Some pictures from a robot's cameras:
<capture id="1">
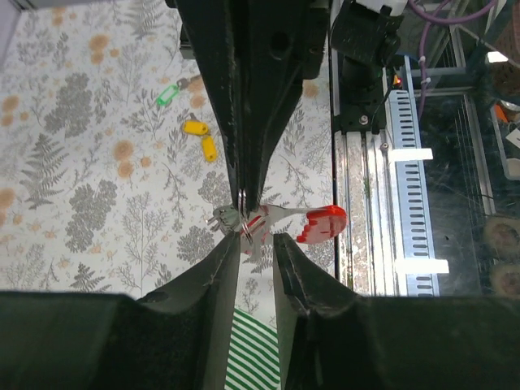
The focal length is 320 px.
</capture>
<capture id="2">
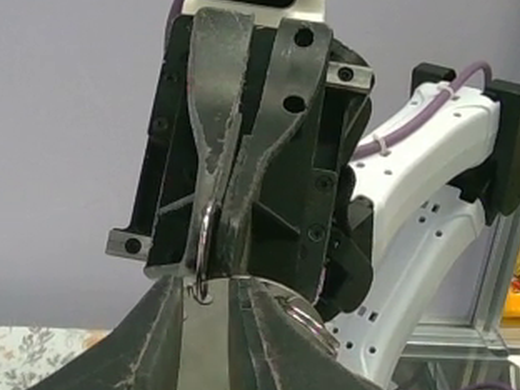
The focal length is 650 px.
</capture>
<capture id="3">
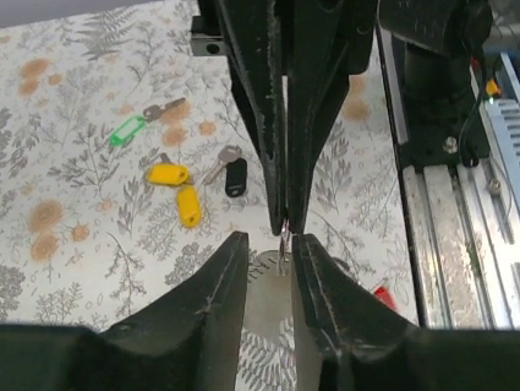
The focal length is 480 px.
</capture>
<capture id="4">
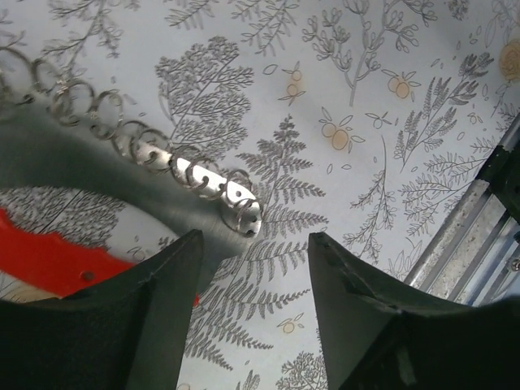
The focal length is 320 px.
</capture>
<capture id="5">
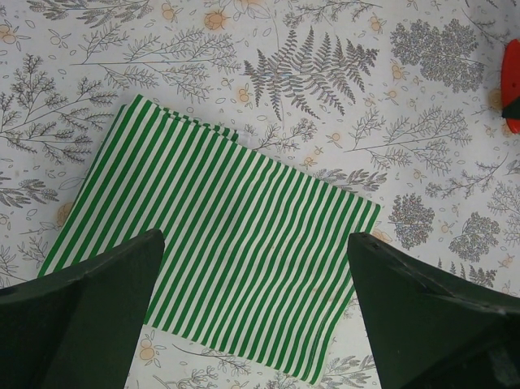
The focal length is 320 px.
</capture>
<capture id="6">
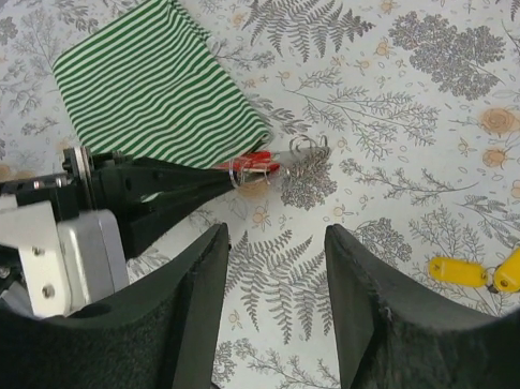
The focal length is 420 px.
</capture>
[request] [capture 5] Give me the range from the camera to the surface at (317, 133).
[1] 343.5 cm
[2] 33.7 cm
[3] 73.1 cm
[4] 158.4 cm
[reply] [2]
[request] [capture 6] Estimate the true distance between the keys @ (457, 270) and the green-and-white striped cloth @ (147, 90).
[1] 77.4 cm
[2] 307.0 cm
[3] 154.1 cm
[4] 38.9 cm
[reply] [4]
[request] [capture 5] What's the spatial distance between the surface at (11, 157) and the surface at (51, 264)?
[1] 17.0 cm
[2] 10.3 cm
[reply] [2]
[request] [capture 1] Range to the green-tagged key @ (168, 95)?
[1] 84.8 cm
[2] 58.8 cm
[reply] [2]
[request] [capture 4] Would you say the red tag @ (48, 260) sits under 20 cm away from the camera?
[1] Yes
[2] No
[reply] [1]
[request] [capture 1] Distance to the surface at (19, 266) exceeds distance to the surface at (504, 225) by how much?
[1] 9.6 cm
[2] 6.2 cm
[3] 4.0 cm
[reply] [1]
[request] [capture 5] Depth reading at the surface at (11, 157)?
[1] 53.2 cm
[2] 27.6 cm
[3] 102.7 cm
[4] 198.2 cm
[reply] [2]
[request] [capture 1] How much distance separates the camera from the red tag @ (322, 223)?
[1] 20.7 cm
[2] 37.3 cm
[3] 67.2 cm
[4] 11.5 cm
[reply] [1]
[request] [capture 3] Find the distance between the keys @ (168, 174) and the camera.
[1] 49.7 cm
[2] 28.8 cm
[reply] [1]
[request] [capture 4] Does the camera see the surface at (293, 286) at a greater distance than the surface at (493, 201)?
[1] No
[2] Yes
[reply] [1]
